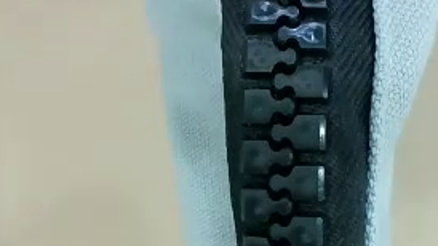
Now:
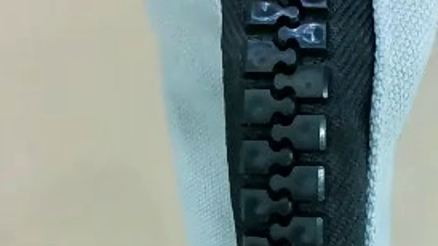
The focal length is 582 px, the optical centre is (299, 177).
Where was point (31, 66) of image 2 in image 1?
[14, 110]
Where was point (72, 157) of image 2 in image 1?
[57, 201]
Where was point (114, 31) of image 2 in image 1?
[95, 75]
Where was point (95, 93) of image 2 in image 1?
[77, 137]
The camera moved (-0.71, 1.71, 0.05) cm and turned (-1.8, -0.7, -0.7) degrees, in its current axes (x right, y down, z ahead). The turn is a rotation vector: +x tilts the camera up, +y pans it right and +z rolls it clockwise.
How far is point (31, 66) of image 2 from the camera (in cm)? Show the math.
Match in image 1: (14, 110)
Lens distortion: too large to triangulate
Depth ≈ 37.9 cm
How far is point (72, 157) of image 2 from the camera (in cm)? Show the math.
Match in image 1: (57, 201)
Lens distortion: too large to triangulate
Depth ≈ 40.5 cm
